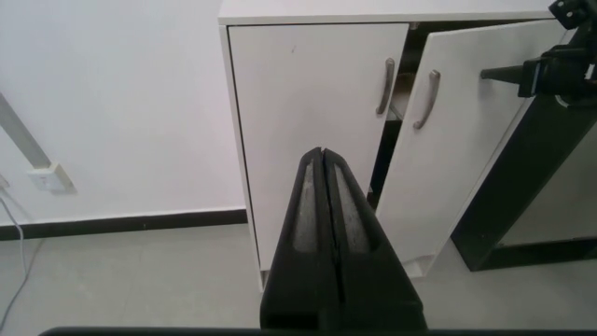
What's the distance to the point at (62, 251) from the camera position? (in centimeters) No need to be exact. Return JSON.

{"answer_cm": 111}

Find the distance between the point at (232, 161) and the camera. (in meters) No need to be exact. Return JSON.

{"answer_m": 0.99}

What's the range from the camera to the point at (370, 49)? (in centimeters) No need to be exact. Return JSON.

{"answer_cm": 48}

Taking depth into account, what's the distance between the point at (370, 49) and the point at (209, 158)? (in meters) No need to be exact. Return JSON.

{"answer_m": 0.66}

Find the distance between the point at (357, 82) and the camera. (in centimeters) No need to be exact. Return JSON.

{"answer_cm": 52}

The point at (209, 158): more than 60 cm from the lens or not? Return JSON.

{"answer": true}

